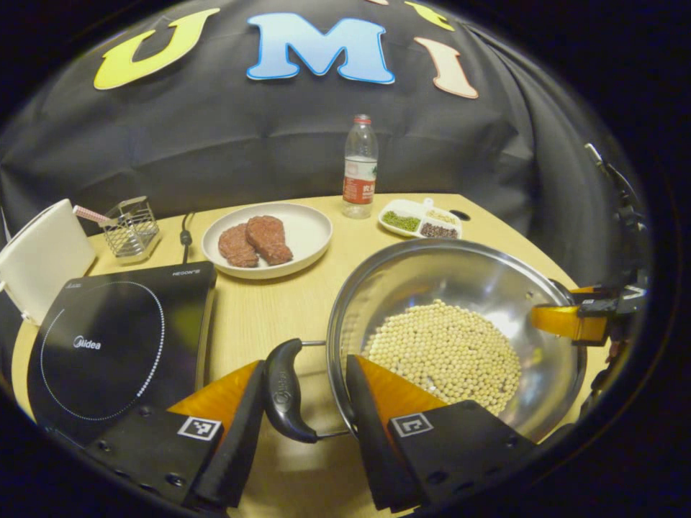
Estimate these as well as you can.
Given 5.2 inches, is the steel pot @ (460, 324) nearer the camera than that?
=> No.
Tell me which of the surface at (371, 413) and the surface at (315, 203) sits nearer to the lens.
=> The surface at (371, 413).
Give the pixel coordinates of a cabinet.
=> Not in the image.
